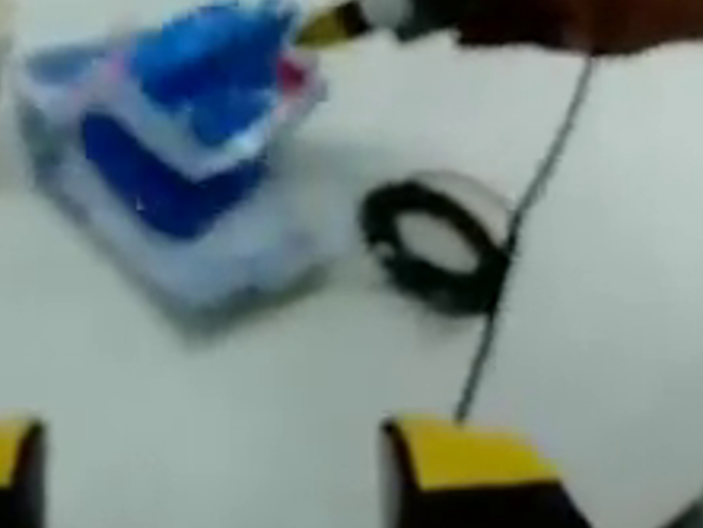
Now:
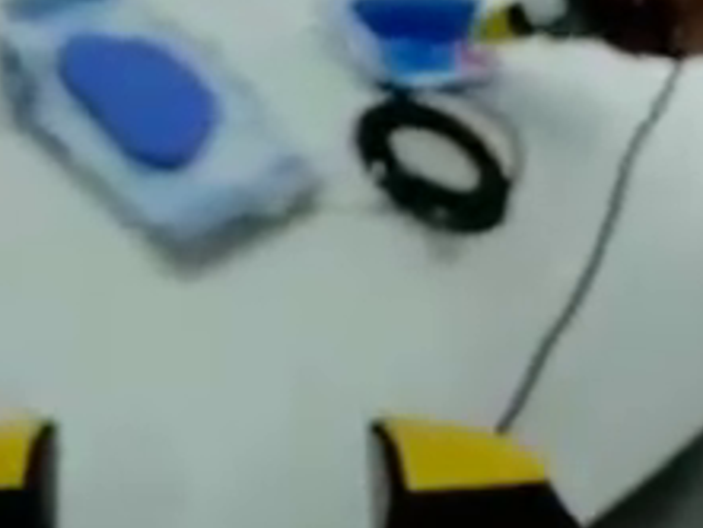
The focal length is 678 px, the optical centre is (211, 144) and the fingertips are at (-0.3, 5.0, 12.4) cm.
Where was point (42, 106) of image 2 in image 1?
[63, 169]
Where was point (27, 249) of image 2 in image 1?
[41, 306]
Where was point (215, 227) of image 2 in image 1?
[224, 297]
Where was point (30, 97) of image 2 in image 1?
[52, 158]
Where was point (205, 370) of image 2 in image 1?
[207, 430]
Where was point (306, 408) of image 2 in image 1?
[299, 468]
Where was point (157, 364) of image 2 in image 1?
[162, 422]
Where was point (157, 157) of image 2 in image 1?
[171, 226]
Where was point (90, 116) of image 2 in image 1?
[109, 180]
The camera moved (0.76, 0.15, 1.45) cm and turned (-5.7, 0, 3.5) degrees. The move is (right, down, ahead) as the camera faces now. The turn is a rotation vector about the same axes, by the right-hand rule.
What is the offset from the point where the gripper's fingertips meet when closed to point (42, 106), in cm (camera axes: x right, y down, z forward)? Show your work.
Match in image 1: (63, 169)
Lens distortion: small
Without the rotation = (63, 169) rotated by (5.7, 0, -3.5) degrees = (63, 111)
Disparity in x = 63 - 42 = 21 px
Pixels from centre = 63 - 211 = -148 px
Depth = (focal length × move right - pixels from centre × move ahead) / disparity = (678 × 0.76 - (-148) × 1.45) / 21 = (515.28 - (-214.6)) / 21 = 729.88 / 21 = 34.8 cm
Right of the camera = (x - centre x) × depth / focal length = (42 - 211) × 34.8 / 678 = -8.7 cm
Down from the camera = (y - centre y) × depth / focal length = (106 - 144) × 34.8 / 678 = -2.0 cm
Offset = (right, down, depth) - fingertips = (-8.7, -2.0, 34.8) - (-0.3, 5.0, 12.4) = (-8.4, -7.0, 22.4) cm
Between the fingers? no
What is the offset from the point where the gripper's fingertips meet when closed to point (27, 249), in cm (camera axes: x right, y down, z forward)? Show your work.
Match in image 1: (41, 306)
Lens distortion: small
Without the rotation = (41, 306) rotated by (5.7, 0, -3.5) degrees = (52, 246)
Disparity in x = 52 - 27 = 25 px
Pixels from centre = 52 - 211 = -159 px
Depth = (focal length × move right - pixels from centre × move ahead) / disparity = (678 × 0.76 - (-159) × 1.45) / 25 = (515.28 - (-230.55)) / 25 = 745.83 / 25 = 29.8 cm
Right of the camera ≈ -8.4 cm
Down from the camera ≈ 4.8 cm
Offset = (right, down, depth) - fingertips = (-8.4, 4.8, 29.8) - (-0.3, 5.0, 12.4) = (-8.1, -0.2, 17.4) cm
Between the fingers? no
